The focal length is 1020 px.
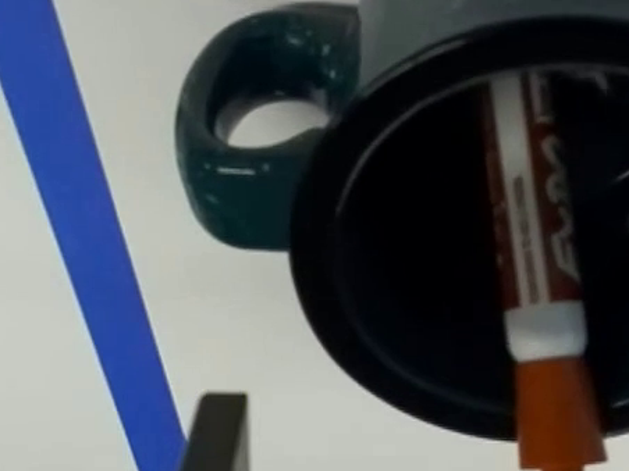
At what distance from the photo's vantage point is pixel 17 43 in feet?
0.954

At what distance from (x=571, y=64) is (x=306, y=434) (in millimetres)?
232

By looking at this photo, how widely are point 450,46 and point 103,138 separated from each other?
0.155 m

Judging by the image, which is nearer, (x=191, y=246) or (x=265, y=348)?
(x=191, y=246)

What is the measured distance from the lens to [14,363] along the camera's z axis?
375 millimetres

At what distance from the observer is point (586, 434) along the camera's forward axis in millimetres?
211

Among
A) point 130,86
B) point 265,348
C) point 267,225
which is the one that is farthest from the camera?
point 265,348

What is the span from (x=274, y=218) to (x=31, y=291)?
0.165 meters

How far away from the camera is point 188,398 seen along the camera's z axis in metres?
0.374

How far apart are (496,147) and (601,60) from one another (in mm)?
52

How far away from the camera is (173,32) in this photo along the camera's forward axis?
0.926ft

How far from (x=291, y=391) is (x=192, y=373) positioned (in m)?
0.036

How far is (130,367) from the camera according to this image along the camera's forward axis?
14.51 inches

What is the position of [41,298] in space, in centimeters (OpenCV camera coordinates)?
(-9.4, 2.2, 35.2)

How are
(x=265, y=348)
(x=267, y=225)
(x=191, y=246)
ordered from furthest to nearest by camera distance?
(x=265, y=348)
(x=191, y=246)
(x=267, y=225)

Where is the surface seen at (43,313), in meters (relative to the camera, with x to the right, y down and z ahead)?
(-0.095, 0.028, 0.357)

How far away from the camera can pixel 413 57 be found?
0.180 metres

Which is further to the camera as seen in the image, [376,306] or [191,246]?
[191,246]

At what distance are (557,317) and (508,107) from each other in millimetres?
47

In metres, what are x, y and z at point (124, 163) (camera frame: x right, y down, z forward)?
(-0.057, -0.022, 0.312)

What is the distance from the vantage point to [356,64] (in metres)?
0.229

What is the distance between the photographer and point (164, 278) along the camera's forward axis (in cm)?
33.9
